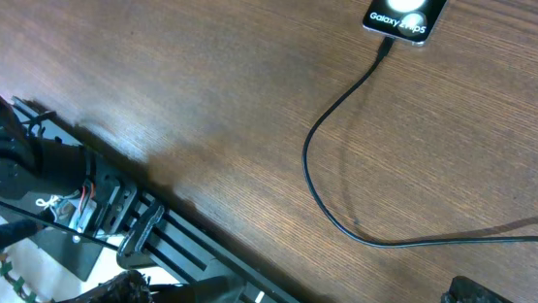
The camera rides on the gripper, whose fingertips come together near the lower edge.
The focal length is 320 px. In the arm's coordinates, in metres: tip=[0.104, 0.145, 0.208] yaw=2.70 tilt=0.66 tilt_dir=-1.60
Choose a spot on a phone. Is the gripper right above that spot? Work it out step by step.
Phone: at (403, 18)
Spot straight below the gripper: (368, 247)
Offset right in the image ≈ 0.044 m
Offset up in the image ≈ 0.230 m
Image right, in the arm's axes = (cos(yaw), sin(yaw)) = (cos(2.70), sin(2.70)) = (-0.904, 0.427)
Image up, in the arm's axes = (-sin(yaw), cos(yaw)) = (-0.427, -0.904)
Move = offset right × image right + offset up × image up = 0.044 × (-0.904, 0.427) + 0.230 × (-0.427, -0.904) = (-0.138, -0.189) m
Goal = tip + move = (0.104, 0.145) + (-0.138, -0.189) = (-0.034, -0.044) m
Distance to move = √((-0.138)² + (-0.189)²) = 0.234 m
Lined up (within 0.02 m)? 0.234 ≥ 0.02, so no
